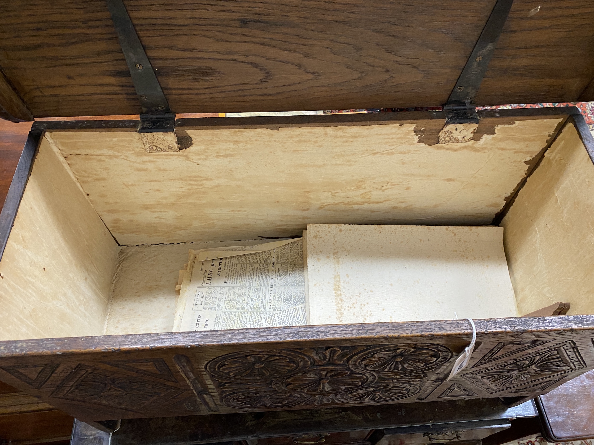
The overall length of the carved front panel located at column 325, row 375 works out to 330 mm.
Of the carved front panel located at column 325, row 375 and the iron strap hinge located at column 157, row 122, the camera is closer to the carved front panel.
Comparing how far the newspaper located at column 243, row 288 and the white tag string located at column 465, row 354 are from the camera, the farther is the newspaper.
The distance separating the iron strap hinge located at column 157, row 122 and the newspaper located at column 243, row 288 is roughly 345 mm.
